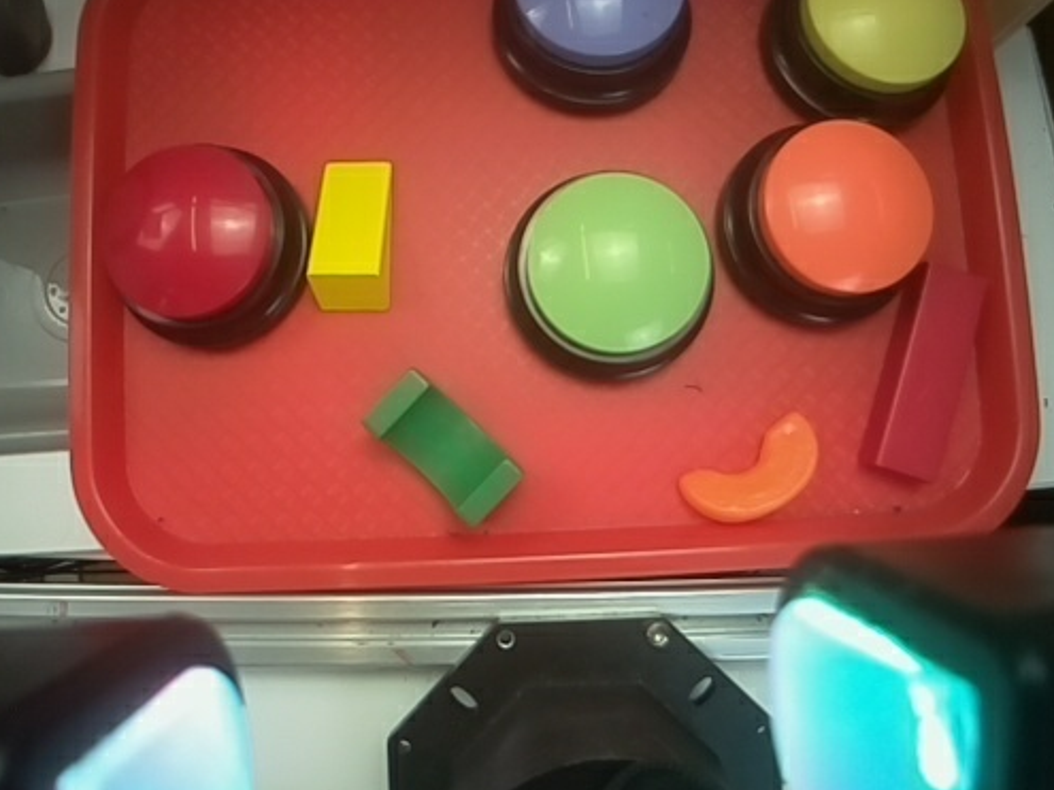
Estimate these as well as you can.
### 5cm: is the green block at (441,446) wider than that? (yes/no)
No

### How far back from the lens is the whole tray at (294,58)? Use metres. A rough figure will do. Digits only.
0.30

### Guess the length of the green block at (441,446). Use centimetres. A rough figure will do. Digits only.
6

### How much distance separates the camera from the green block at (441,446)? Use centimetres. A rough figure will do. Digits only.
27

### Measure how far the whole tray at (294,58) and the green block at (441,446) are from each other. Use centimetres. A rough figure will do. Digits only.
19

